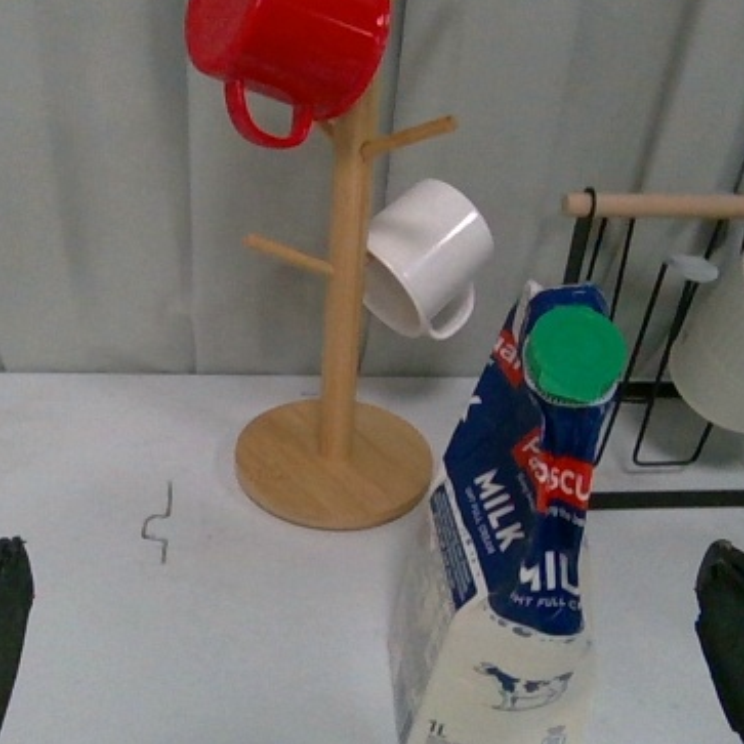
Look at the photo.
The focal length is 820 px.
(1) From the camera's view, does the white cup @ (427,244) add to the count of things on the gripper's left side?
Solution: No
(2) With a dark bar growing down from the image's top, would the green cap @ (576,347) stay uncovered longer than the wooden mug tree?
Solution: No
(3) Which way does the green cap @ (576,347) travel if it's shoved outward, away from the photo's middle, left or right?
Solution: Right
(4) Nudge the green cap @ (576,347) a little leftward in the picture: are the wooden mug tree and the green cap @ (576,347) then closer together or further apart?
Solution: Closer together
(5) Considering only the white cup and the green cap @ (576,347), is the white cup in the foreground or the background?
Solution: The background
